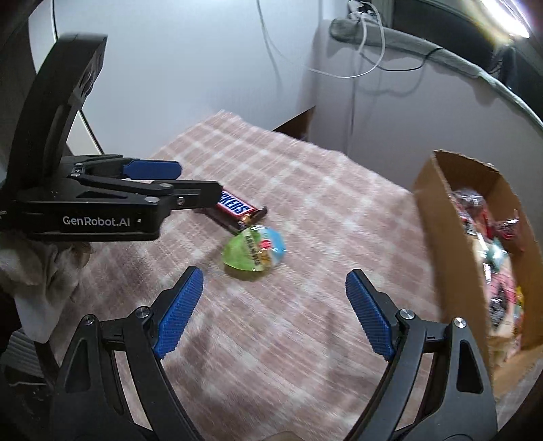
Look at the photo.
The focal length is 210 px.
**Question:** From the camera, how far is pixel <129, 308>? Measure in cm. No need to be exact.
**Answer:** around 14 centimetres

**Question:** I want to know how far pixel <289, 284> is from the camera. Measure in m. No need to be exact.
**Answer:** around 0.16 metres

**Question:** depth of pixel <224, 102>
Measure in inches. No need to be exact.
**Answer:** around 14 inches

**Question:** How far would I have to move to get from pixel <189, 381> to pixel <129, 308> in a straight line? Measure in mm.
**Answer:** around 86 millimetres

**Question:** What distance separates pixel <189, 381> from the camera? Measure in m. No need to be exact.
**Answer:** around 0.11 metres

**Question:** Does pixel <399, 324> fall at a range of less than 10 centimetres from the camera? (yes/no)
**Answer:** yes

